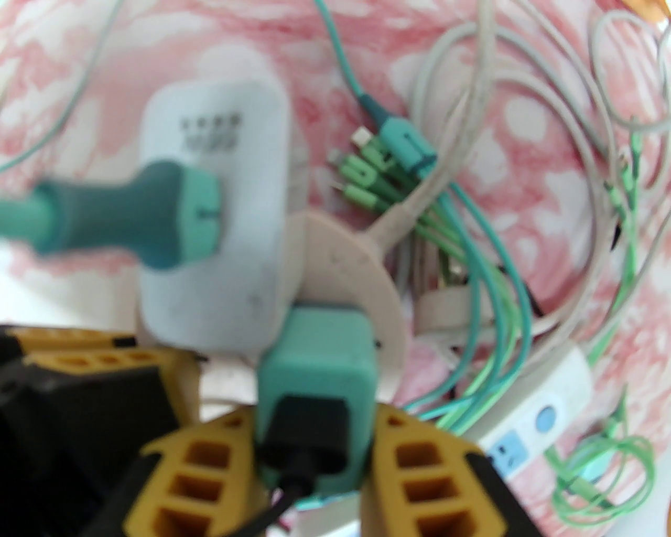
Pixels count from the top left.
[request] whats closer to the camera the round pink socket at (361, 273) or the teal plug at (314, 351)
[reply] teal plug
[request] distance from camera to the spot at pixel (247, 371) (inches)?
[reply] 4.5
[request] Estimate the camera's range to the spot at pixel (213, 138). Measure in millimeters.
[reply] 61
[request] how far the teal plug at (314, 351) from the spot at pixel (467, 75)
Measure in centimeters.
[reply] 14.5
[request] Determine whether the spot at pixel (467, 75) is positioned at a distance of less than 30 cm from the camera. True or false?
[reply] True
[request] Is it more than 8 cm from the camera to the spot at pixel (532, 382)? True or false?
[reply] True
